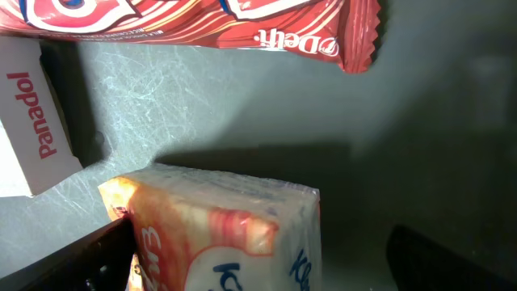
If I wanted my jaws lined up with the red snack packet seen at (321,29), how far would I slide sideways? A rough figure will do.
Something like 2 centimetres right.
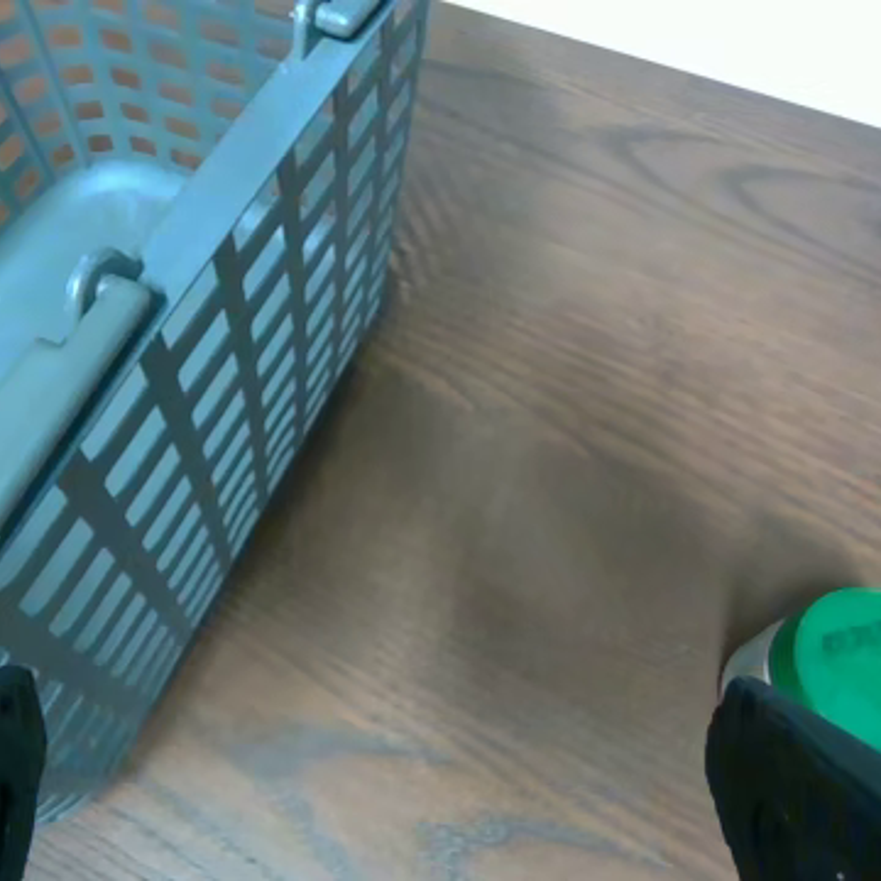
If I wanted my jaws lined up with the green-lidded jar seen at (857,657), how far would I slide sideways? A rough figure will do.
Something like 19 centimetres right.
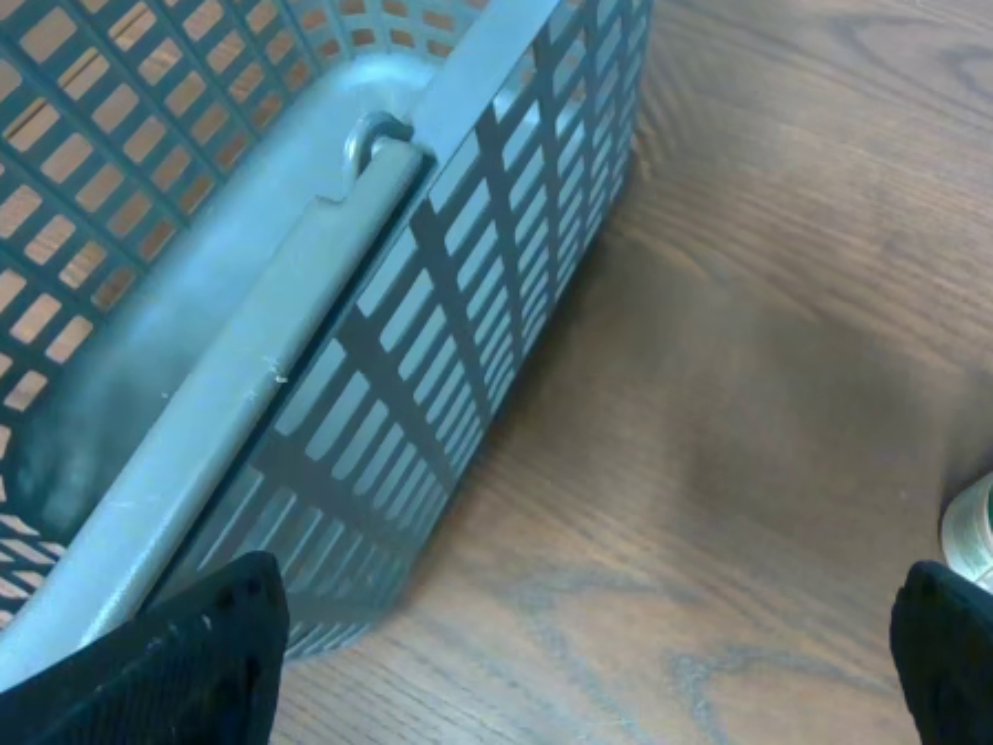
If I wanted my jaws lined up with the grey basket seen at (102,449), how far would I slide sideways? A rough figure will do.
Something like 27 centimetres left.
